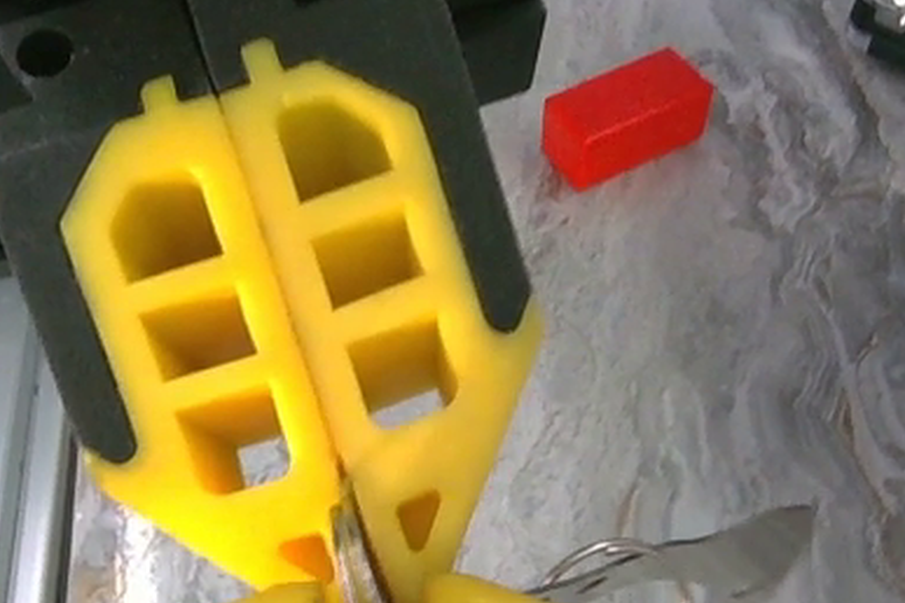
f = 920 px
Would the small red block at (634, 113) make it through a 9 centimetres-wide passage? (yes/no)
Yes
how long the small red block at (634, 113) is in cm? Round it.
7 centimetres
what depth is the small red block at (634, 113) at
(Unit: cm) Round it.
35 centimetres
